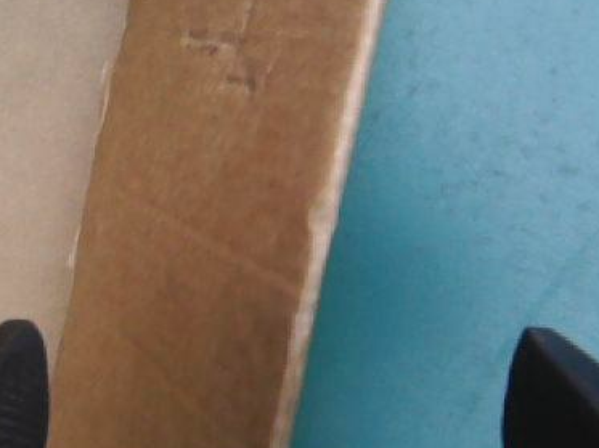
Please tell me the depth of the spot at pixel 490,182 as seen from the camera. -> In camera coordinates, the spot at pixel 490,182 has a depth of 24.0 cm.
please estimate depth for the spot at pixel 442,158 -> The range from the camera to the spot at pixel 442,158 is 24.1 cm.
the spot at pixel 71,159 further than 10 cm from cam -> yes
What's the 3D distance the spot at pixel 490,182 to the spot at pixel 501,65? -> The vector from the spot at pixel 490,182 to the spot at pixel 501,65 has a length of 3.5 cm.
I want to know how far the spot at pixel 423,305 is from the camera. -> From the viewpoint of this photo, the spot at pixel 423,305 is 24.3 cm away.
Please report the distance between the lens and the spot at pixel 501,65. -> The distance between the lens and the spot at pixel 501,65 is 23.9 cm.
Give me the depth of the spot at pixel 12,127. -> The spot at pixel 12,127 lies at roughly 24.2 cm from the camera.
